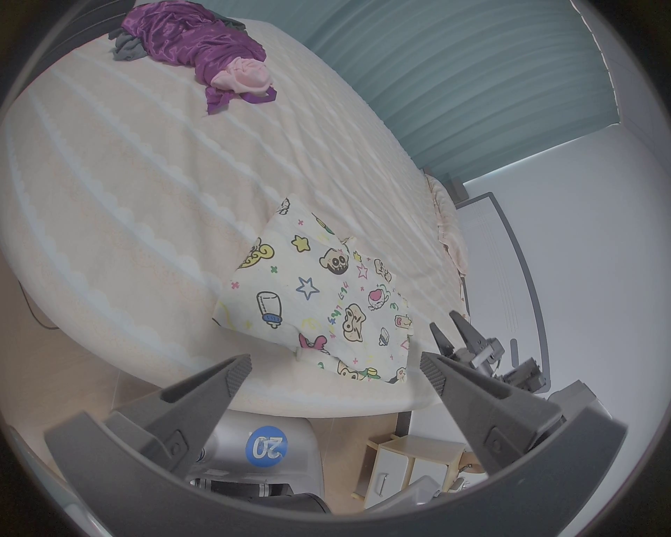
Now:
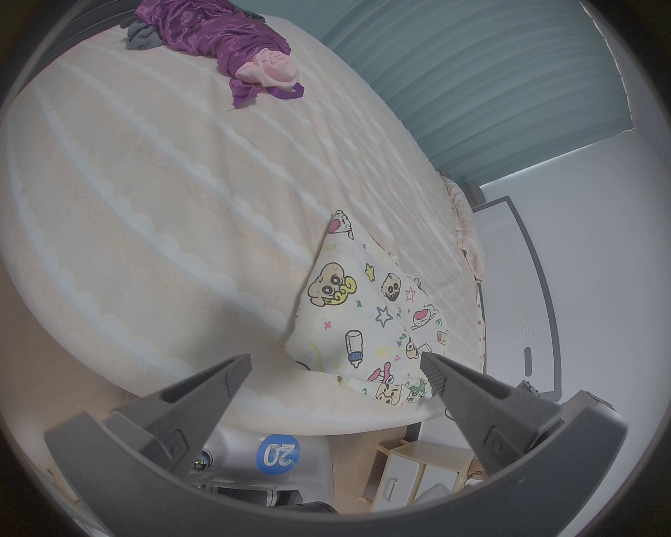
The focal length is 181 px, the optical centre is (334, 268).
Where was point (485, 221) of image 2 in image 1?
[469, 216]
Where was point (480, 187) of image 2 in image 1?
[464, 184]
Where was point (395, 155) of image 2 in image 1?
[370, 152]
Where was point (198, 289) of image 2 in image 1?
[168, 268]
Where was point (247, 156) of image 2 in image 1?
[216, 157]
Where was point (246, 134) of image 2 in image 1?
[217, 137]
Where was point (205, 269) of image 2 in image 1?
[174, 252]
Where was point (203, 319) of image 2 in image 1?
[171, 293]
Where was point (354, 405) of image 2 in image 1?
[315, 386]
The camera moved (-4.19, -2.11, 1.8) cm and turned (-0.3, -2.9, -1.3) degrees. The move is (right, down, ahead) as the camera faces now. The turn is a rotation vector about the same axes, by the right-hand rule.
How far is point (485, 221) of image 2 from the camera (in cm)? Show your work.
Same point in image 1: (469, 216)
Lens distortion: too large to triangulate
Depth ≈ 115.8 cm
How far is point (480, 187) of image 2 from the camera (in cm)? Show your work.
Same point in image 1: (464, 184)
Lens distortion: too large to triangulate
Depth ≈ 135.8 cm
